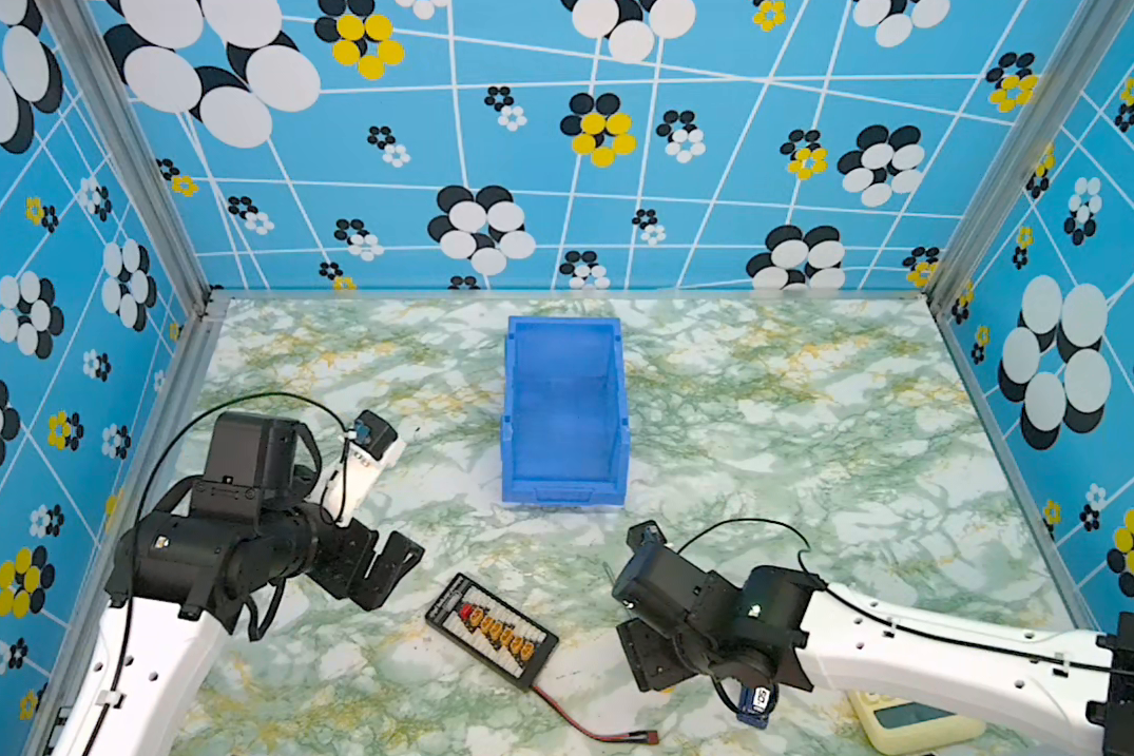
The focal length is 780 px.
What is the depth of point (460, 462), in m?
1.033
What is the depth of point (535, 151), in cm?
108.2
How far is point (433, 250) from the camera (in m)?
1.210
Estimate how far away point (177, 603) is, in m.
0.473
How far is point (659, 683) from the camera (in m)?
0.723
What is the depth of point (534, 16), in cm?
93.5
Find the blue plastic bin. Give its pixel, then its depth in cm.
(565, 404), 109.5 cm
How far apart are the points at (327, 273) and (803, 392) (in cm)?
74.8
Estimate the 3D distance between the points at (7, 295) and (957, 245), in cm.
126.3
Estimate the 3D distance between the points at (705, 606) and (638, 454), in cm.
42.0
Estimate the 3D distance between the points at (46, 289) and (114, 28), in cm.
32.3
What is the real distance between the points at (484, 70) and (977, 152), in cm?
67.7
